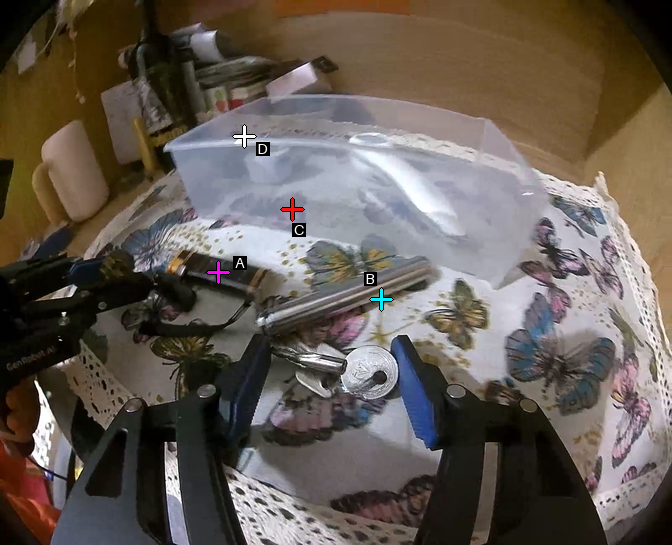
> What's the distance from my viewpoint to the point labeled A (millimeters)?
I'd say 150 millimeters.
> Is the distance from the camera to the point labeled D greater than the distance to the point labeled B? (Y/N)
Y
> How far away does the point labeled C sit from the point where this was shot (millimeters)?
The point labeled C sits about 164 millimeters away.
